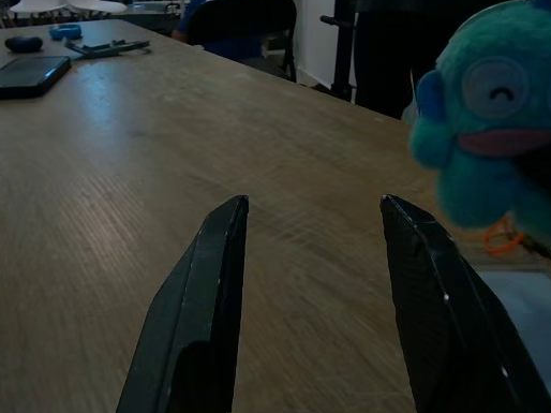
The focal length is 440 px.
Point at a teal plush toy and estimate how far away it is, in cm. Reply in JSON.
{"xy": [530, 77], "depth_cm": 16.2}
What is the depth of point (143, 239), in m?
0.27
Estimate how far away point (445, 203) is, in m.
0.19
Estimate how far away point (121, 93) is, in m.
0.55
